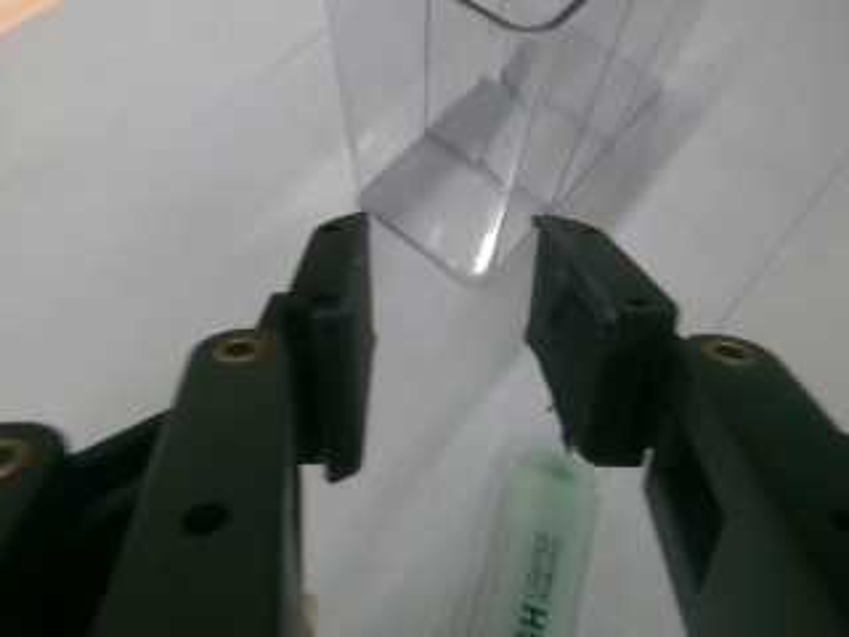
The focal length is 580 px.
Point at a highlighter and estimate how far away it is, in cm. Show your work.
Pixel: (539, 529)
Edges: (492, 540), (586, 557)
Apparent size = sqrt((586 - 492)^2 + (557 - 540)^2) = 96 px
Physical size: about 2.5 cm
Distance from the camera = focal length * physical size / apparent size = 580 * 2.5 / 96 = 15.1 cm
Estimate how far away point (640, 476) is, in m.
0.169
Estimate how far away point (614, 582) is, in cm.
15.8
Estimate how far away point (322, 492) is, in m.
0.169
